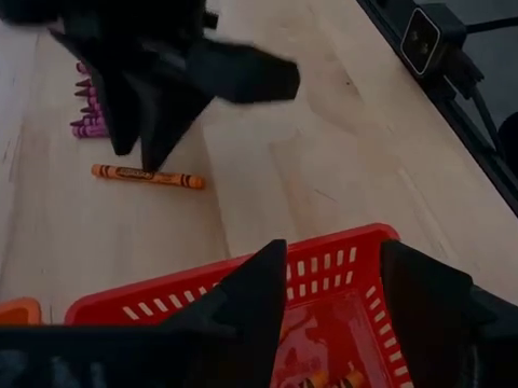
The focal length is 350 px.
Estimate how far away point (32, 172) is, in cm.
25.9
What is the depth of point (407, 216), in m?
0.245
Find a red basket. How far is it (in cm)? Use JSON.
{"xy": [338, 335], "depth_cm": 20.0}
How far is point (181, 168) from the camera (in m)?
0.264
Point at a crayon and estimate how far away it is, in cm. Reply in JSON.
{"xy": [105, 171], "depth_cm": 25.6}
